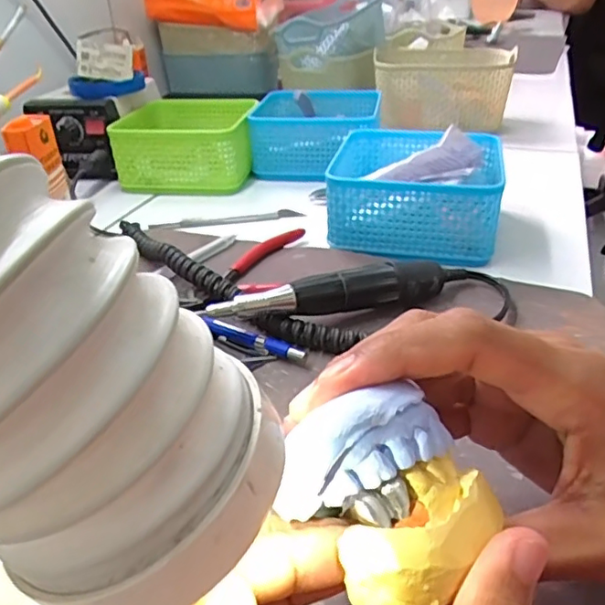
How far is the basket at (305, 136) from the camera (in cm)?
62.7
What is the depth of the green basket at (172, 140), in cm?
61.2
